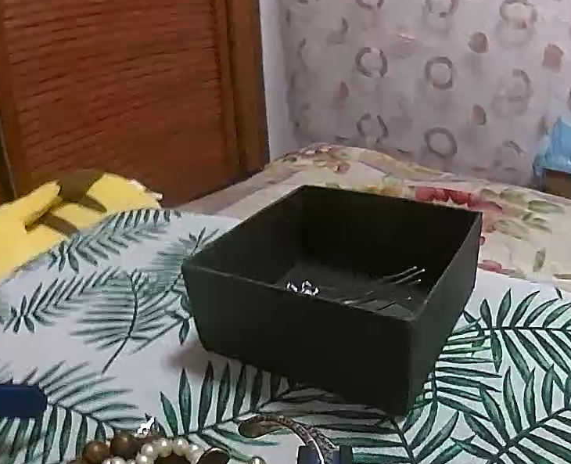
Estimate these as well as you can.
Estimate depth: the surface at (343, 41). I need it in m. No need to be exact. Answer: About 2.14 metres from the camera.
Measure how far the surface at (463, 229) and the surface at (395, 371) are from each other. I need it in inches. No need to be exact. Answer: roughly 5 inches
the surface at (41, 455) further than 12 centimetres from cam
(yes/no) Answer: Yes
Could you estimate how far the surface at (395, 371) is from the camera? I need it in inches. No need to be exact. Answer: 8 inches.
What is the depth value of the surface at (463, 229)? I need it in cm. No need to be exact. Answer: Estimated at 28 centimetres.
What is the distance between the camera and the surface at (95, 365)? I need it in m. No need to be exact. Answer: 0.27 metres, roughly.
